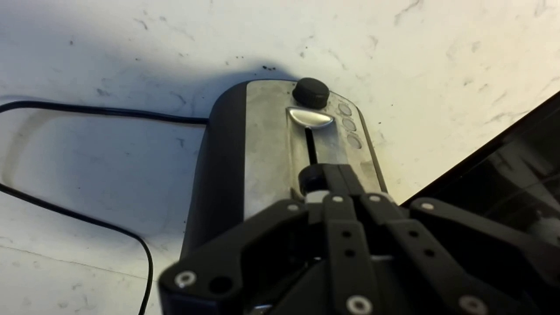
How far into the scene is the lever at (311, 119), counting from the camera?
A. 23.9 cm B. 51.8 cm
A. 23.9 cm

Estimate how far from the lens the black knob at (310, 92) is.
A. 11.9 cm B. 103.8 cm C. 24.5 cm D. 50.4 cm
C. 24.5 cm

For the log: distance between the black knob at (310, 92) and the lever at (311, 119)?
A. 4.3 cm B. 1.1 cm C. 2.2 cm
C. 2.2 cm

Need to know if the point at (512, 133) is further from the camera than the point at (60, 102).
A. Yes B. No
A. Yes

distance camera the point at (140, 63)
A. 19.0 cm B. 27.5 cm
B. 27.5 cm

